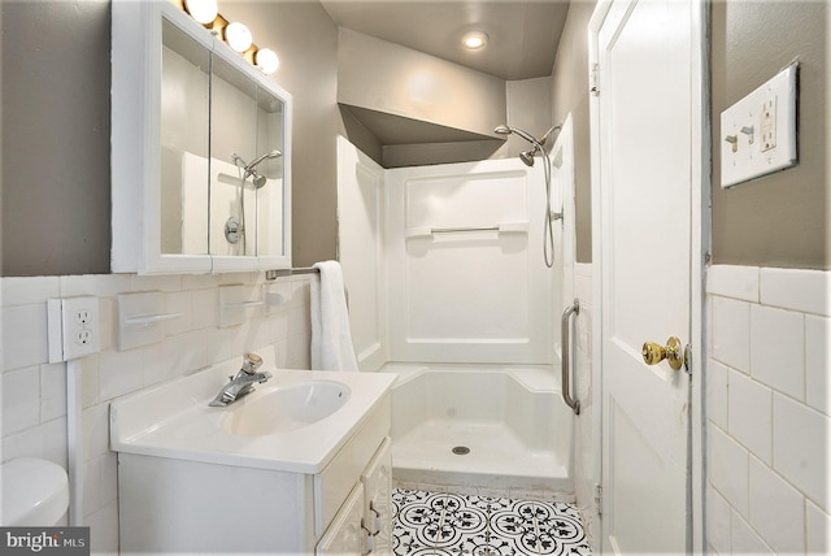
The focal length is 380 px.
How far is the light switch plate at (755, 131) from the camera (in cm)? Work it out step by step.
Edges: (797, 60), (722, 188)
Physical span ≈ 20.6 cm
Span in the image = √((797 − 722)² + (188 − 60)²) = 148 px
Distance = focal length × physical span / span in the image = 380 × 20.6 / 148 = 52.9 cm
